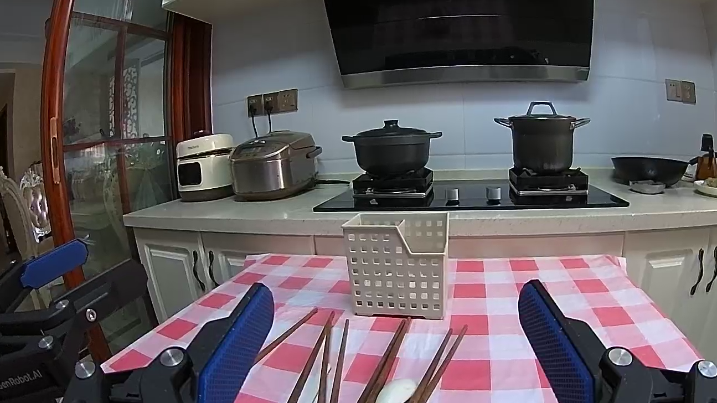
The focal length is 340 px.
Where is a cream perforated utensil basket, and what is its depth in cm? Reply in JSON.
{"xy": [395, 251], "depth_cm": 48.0}
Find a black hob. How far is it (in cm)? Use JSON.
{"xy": [525, 191], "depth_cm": 89.6}
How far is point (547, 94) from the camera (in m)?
1.177
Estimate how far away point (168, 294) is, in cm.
98.6
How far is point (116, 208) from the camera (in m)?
1.131
